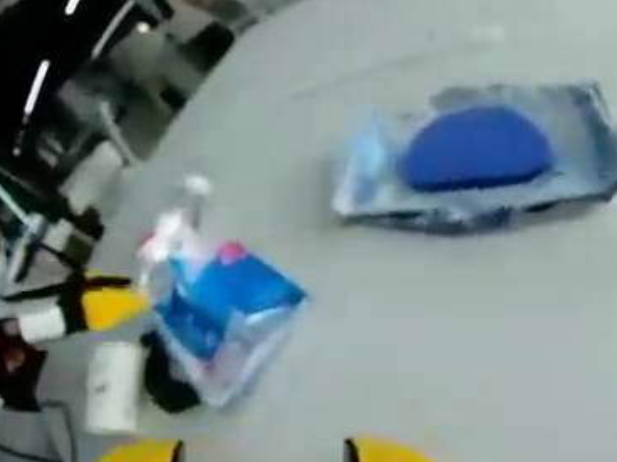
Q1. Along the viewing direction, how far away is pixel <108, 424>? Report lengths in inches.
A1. 9

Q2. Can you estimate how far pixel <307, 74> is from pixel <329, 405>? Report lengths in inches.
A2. 17

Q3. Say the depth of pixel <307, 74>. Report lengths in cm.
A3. 48

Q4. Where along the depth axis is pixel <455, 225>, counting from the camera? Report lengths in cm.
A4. 21

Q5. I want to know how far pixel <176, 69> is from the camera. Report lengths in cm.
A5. 389

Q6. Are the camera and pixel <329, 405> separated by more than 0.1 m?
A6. yep

